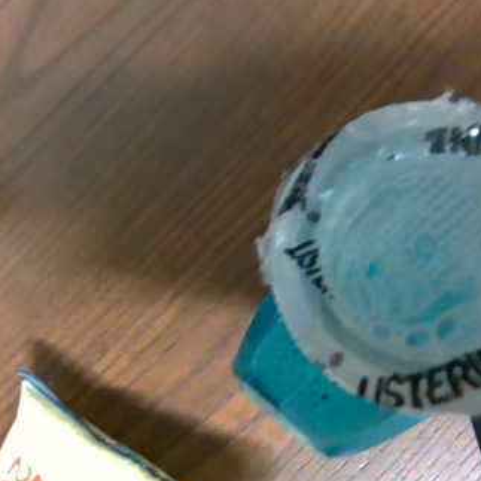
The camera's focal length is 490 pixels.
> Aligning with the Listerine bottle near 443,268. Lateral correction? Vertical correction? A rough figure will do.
right: 30 mm, then up: 40 mm
